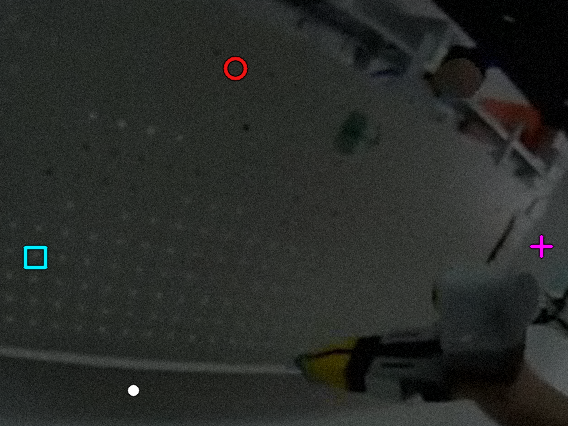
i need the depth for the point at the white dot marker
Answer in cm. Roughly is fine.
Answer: 36 cm
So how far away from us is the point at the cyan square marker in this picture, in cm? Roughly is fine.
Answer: 30 cm
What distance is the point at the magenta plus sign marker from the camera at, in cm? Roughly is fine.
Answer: 425 cm
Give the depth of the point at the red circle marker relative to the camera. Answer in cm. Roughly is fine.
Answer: 31 cm
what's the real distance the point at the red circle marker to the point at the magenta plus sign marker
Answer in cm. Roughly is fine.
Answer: 521 cm
